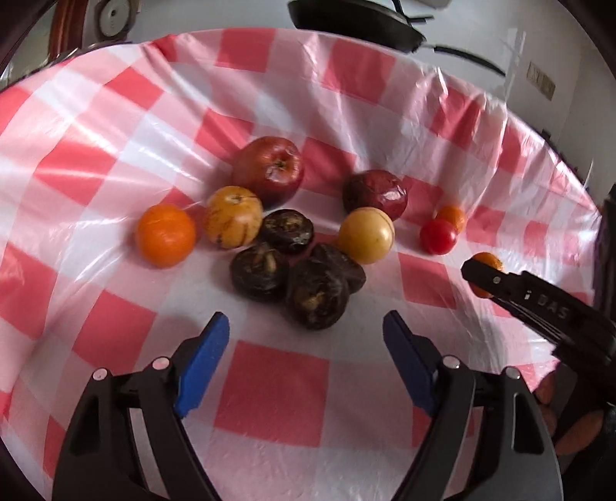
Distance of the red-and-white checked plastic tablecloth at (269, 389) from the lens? About 0.112 m
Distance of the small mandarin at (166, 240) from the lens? About 0.133 m
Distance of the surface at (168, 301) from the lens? About 0.135 m
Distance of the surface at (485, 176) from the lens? About 0.196 m
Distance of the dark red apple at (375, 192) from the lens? About 0.192 m
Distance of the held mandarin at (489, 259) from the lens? About 0.151 m
